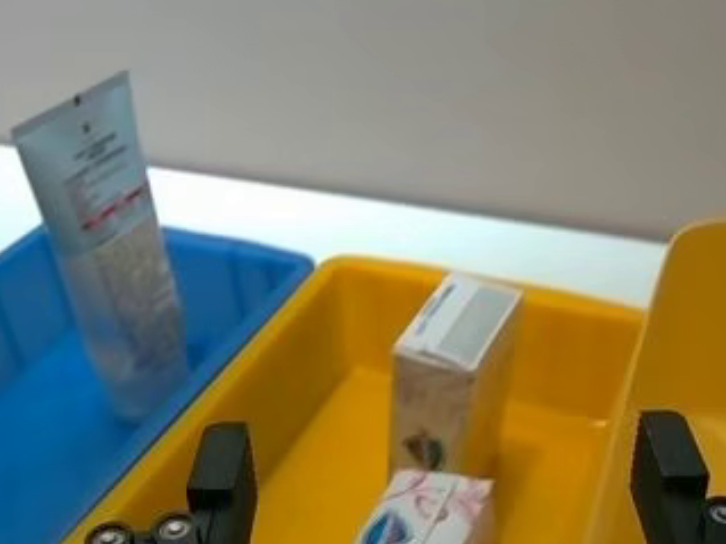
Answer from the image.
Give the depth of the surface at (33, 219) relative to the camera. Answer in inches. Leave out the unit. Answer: 26.4
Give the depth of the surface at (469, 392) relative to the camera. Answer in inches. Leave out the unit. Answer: 13.7
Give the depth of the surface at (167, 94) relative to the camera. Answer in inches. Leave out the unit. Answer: 26.6
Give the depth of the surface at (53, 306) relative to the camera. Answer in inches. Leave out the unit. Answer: 21.3
